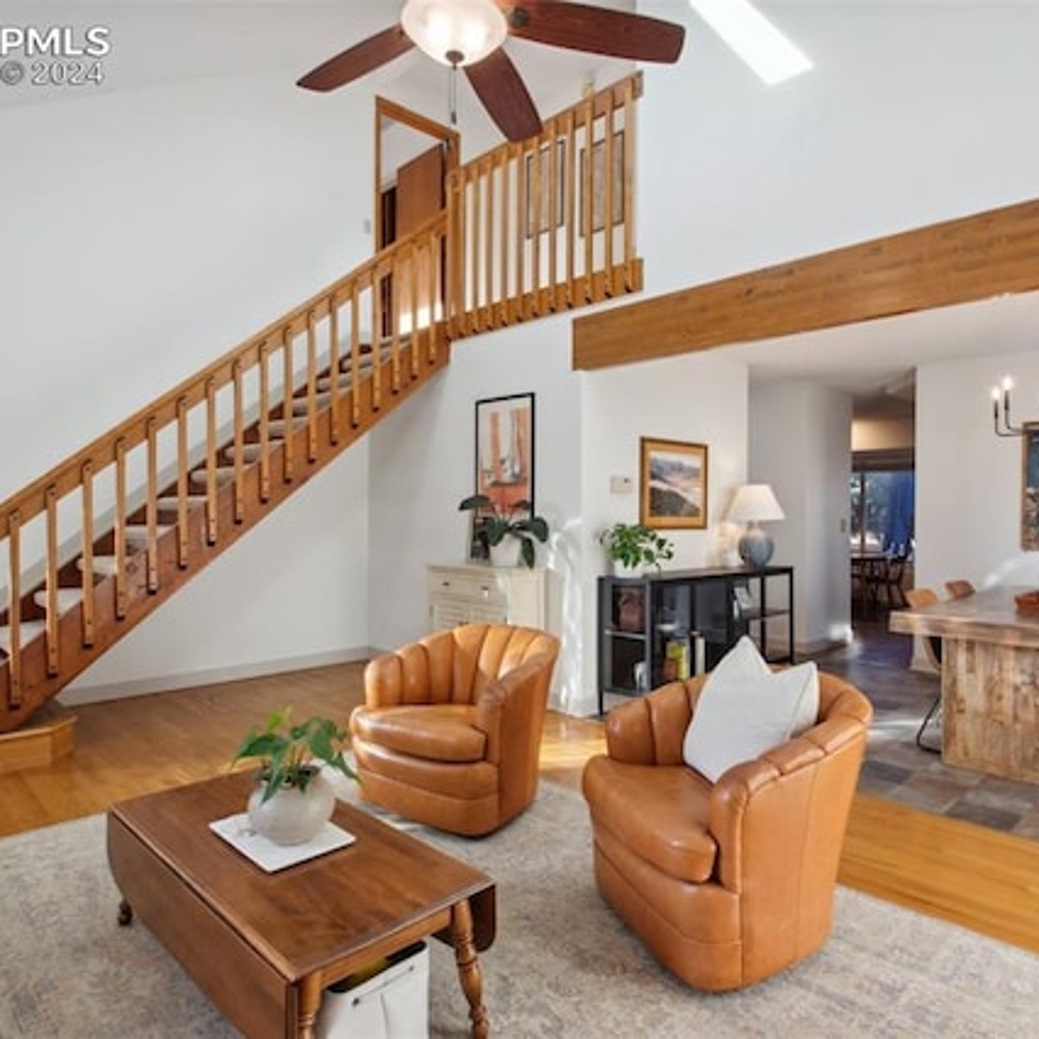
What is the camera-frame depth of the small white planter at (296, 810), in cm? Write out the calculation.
Edges: (246, 810), (334, 810)
Real size across the view ≈ 23.8 cm
Size in the image = 334 − 246 = 88 px
Focal length ≈ 750 px
Depth = focal length × real size ÷ size in the image = 750 × 23.8 ÷ 88 = 202.8 cm
